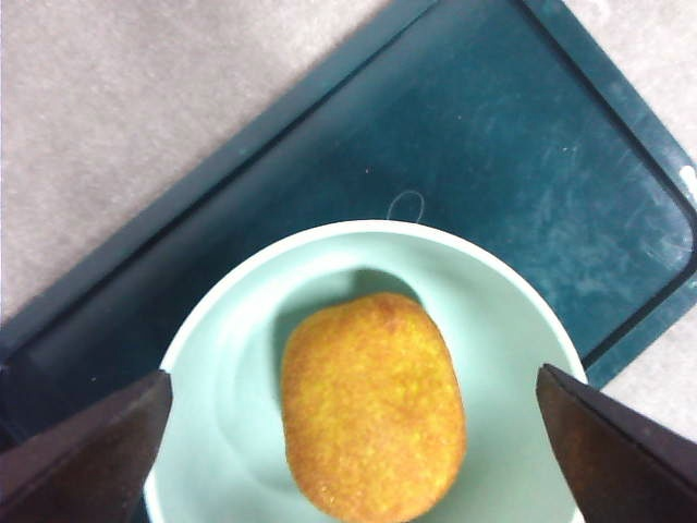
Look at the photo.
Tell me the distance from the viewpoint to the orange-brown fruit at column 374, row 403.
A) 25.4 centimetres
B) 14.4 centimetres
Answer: B
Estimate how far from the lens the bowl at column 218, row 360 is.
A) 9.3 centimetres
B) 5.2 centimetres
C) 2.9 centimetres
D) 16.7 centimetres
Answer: D
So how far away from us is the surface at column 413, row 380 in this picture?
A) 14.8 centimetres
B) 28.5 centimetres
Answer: A
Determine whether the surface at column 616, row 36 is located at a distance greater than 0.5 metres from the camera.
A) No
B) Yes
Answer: A
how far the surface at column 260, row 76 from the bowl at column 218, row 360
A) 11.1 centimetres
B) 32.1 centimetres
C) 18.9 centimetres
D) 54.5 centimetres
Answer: A
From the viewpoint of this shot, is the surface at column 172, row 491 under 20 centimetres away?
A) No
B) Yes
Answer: B
